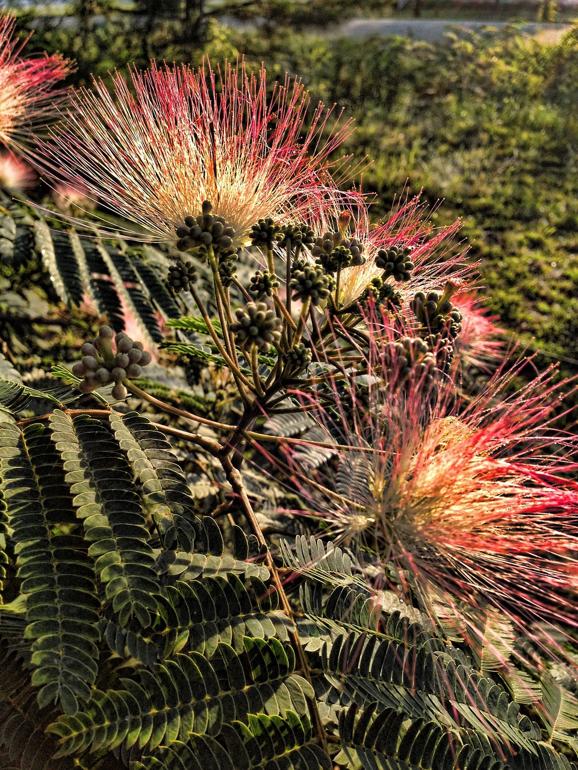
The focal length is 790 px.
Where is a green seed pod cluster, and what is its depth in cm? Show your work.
Location: (110, 362)
Edges: (76, 376), (142, 346)
Size in the image = √((142 - 76)² + (376 - 346)²) = 72 px
Physical size ≈ 1.3 cm
Depth = focal length × physical size / size in the image = 790 × 1.3 / 72 = 14.3 cm
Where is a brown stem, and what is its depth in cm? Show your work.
Location: (277, 582)
Edges: (228, 457), (325, 751)
Size in the image = √((325 - 228)² + (751 - 457)²) = 310 px
Physical size ≈ 6.0 cm
Depth = focal length × physical size / size in the image = 790 × 6.0 / 310 = 15.3 cm
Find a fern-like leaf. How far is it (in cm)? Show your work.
Location: (109, 515)
Edges: (76, 417), (146, 626)
Size in the image = √((146 - 76)² + (626 - 417)²) = 220 px
Physical size ≈ 3.7 cm
Depth = focal length × physical size / size in the image = 790 × 3.7 / 220 = 13.3 cm
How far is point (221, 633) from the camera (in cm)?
13.4
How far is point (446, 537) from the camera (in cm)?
14.4
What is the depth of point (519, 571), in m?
0.15
